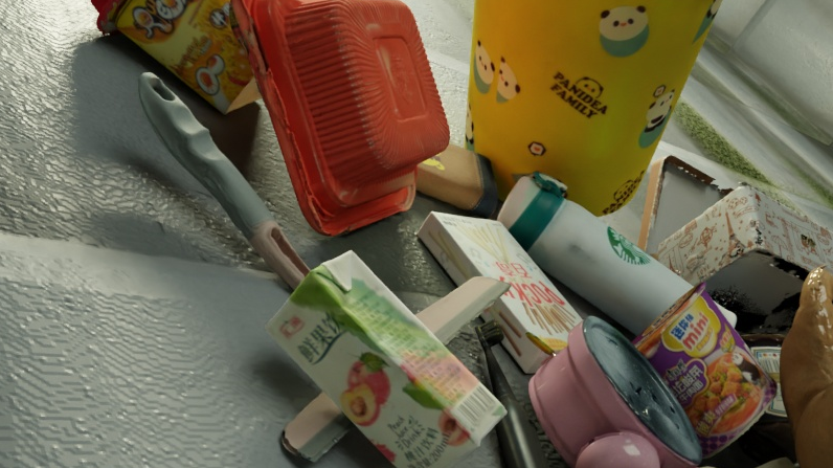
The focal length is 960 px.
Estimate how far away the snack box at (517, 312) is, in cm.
74.5
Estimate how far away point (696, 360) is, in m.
0.677
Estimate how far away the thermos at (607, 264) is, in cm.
83.9
